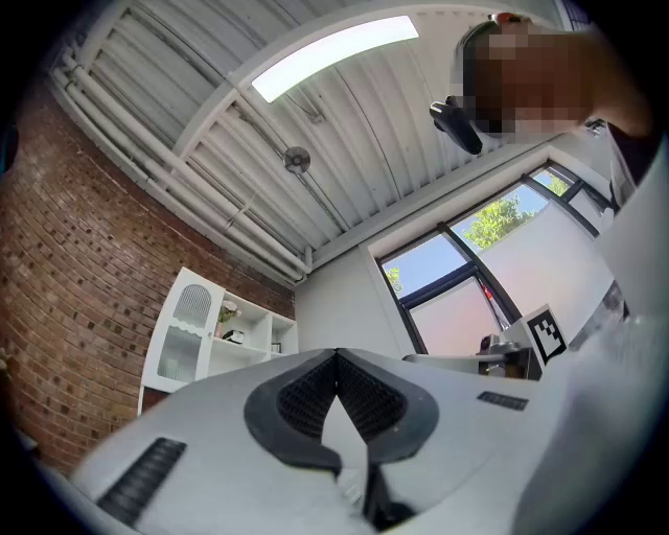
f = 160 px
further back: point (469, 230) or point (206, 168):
point (469, 230)
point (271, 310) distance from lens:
1.7 meters
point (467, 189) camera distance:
1.5 meters
